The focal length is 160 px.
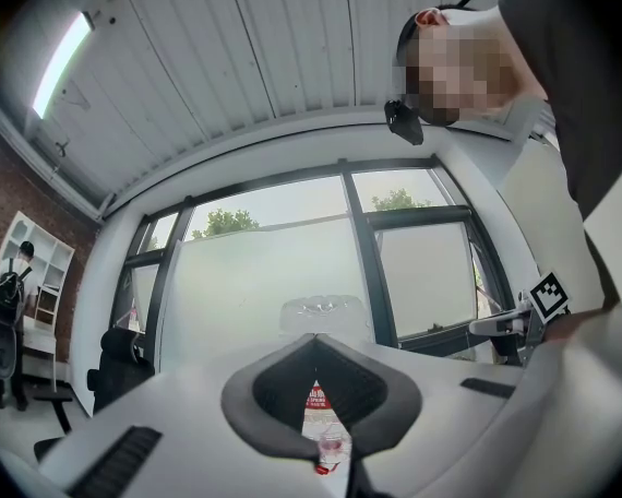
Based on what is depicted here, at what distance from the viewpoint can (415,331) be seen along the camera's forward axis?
0.83 metres

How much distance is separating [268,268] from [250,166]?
96.9 centimetres

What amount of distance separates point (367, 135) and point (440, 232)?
955mm

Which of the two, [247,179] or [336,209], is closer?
[336,209]

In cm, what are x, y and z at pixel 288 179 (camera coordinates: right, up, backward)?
(-20.5, 63.9, -144.3)

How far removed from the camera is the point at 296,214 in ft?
4.22

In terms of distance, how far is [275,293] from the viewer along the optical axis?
100.2 cm

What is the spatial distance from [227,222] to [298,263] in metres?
0.84

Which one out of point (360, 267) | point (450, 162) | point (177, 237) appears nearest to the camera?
point (360, 267)

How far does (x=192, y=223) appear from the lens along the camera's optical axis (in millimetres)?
1524

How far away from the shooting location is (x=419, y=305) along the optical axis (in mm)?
883

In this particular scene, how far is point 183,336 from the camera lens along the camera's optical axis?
0.95 m

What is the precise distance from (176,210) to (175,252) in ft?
2.20

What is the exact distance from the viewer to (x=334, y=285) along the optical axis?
96.1 cm

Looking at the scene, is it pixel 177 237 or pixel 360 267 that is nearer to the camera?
pixel 360 267

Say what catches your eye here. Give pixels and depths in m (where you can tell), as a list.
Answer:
- bottle [323,310]: 0.346 m
- backpack [7,303]

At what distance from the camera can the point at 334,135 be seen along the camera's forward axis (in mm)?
1177

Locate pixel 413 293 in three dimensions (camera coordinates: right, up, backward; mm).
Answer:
(644, -276, -915)
